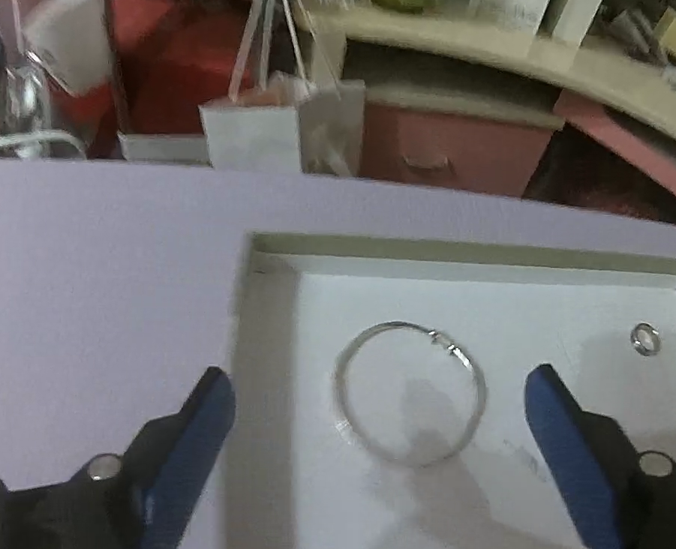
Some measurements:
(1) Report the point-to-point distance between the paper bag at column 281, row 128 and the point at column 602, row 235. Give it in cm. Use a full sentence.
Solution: The distance from the paper bag at column 281, row 128 to the point at column 602, row 235 is 34.7 centimeters.
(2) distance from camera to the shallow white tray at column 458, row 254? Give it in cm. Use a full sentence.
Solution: The shallow white tray at column 458, row 254 is at a depth of 24.3 centimeters.
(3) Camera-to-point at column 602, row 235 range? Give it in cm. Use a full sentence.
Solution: The camera sees the point at column 602, row 235 at a depth of 29.4 centimeters.
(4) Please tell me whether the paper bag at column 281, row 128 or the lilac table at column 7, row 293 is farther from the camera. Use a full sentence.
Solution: Out of the paper bag at column 281, row 128 and the lilac table at column 7, row 293, the one further from the camera is the paper bag.
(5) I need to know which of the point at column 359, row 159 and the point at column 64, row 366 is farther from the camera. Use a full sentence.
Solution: Given the point at column 359, row 159 and the point at column 64, row 366, the farther one from the lens is the point at column 359, row 159.
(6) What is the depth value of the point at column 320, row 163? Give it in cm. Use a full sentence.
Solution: The point at column 320, row 163 sits 56.5 centimeters from the camera.
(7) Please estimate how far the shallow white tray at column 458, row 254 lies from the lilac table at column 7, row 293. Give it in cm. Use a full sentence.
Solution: The segment joining the shallow white tray at column 458, row 254 and the lilac table at column 7, row 293 has a length of 25.7 centimeters.
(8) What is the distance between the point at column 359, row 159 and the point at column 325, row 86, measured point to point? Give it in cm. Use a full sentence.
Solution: In the real scene, the point at column 359, row 159 and the point at column 325, row 86 are separated by 15.2 centimeters, point to point.
